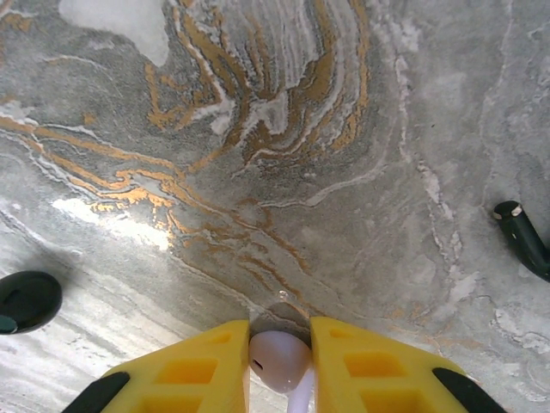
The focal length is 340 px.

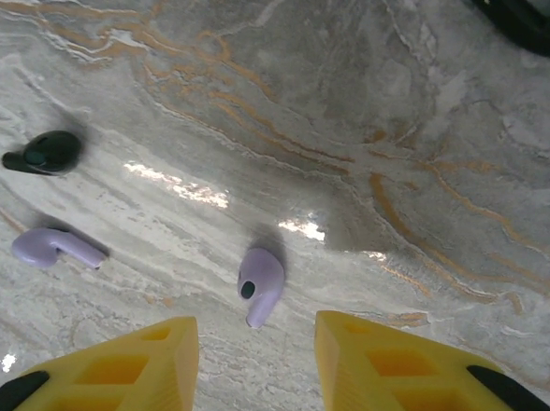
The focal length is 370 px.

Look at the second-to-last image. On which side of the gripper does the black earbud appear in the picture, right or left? Left.
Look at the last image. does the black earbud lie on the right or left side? Left.
